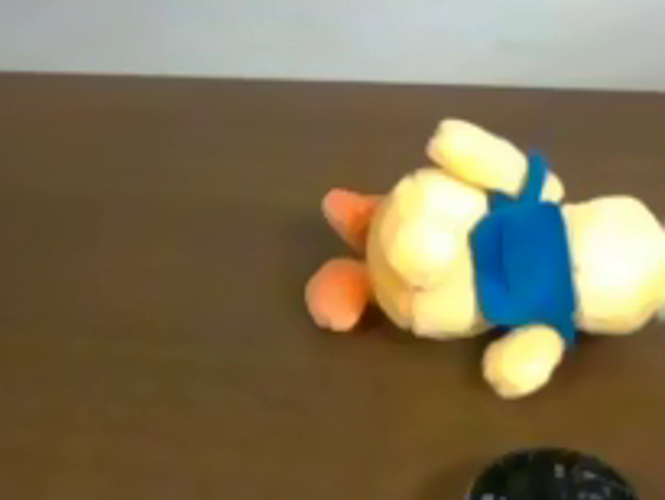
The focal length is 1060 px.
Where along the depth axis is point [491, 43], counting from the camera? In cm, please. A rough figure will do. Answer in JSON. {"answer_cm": 60}
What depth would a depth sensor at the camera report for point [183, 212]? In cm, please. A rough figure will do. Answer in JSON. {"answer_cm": 50}
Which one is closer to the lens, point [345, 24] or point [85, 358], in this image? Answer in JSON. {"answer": "point [85, 358]"}
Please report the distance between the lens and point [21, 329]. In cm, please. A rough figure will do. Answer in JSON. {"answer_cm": 43}
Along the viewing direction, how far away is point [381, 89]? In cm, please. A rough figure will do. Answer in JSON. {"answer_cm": 61}
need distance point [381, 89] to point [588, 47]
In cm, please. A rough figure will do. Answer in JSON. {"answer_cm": 12}
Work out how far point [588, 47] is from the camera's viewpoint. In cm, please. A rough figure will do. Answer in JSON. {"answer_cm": 59}
